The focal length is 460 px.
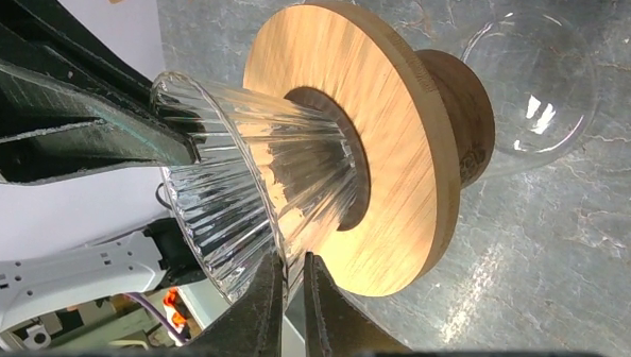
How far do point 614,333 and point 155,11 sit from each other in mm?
715

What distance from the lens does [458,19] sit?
0.28m

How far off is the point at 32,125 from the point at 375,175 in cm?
13.1

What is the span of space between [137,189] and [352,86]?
83.7cm

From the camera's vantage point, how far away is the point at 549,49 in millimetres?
246

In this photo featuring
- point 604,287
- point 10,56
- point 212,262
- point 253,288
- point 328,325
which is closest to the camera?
point 328,325

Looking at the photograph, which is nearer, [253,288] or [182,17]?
[253,288]

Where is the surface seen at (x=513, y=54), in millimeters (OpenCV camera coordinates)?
(110, -69, 262)

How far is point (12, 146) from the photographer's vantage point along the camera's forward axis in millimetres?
180

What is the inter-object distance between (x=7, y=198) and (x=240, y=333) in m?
0.83

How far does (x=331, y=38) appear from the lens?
0.16 meters

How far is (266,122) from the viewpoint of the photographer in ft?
0.49

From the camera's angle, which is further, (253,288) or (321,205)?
(321,205)

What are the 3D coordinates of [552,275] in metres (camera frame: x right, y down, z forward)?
(0.148, 0.061, 0.286)

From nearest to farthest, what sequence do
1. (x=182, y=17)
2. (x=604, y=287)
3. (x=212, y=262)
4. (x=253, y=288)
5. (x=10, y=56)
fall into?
(x=253, y=288) < (x=10, y=56) < (x=212, y=262) < (x=604, y=287) < (x=182, y=17)

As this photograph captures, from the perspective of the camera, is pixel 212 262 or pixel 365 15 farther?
pixel 212 262

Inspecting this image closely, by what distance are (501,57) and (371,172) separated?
15.1 centimetres

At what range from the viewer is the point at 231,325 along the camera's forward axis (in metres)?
0.09

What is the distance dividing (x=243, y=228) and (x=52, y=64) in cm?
9.3

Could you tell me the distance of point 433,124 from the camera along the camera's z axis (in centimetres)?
14.3

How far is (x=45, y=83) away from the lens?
0.16 meters

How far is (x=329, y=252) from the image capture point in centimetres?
20.2

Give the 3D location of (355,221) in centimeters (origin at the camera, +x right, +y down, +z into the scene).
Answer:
(1.6, 1.7, 18.1)
